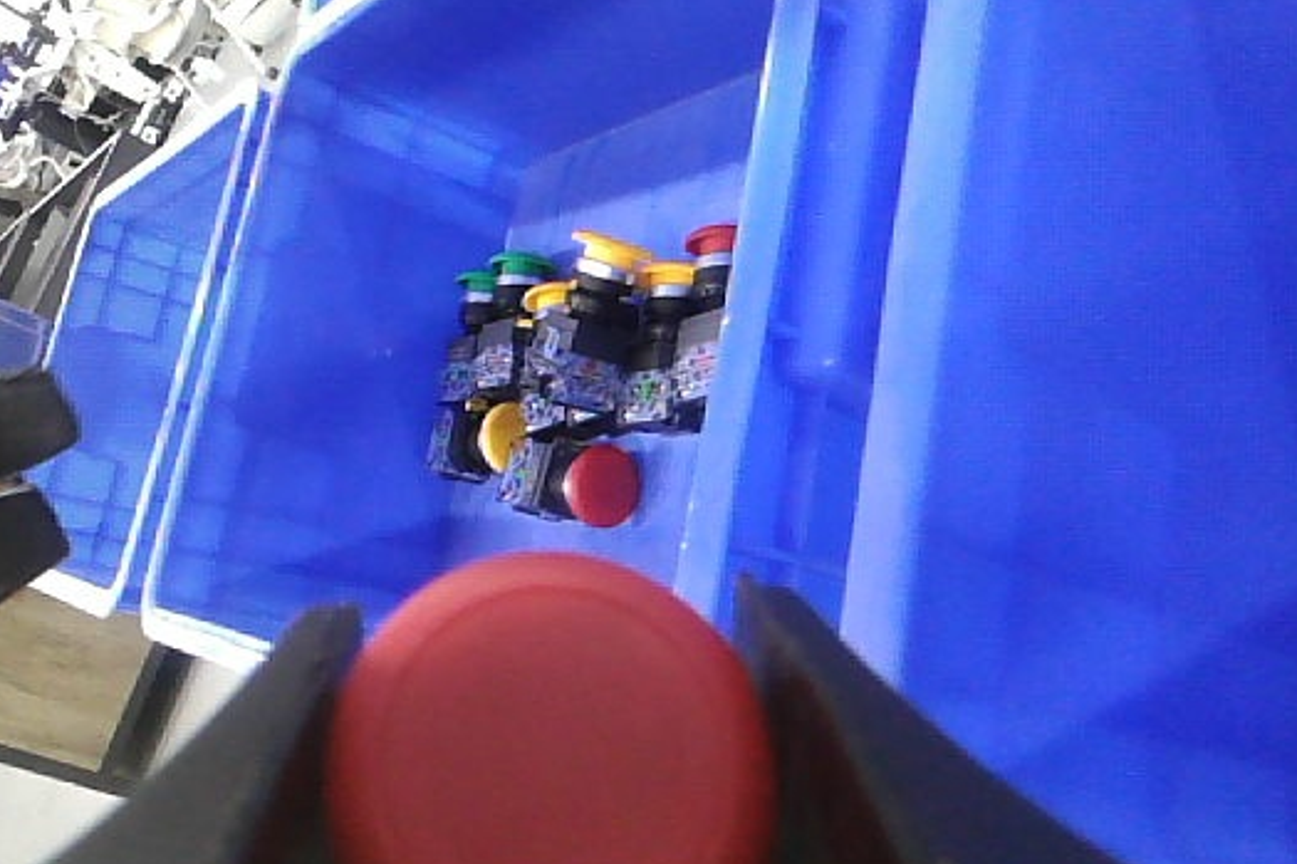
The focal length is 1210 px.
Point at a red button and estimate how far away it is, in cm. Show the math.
Location: (550, 766)
Edges: (330, 764), (771, 764)
Apparent size = 771 - 330 = 441 px
Real size: about 3.6 cm
Depth = focal length * real size / apparent size = 1210 * 3.6 / 441 = 9.9 cm
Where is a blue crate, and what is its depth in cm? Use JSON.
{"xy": [1090, 543], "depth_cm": 25.4}
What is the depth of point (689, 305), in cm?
52.8
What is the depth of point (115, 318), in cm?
104.6
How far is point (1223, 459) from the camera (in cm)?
27.9
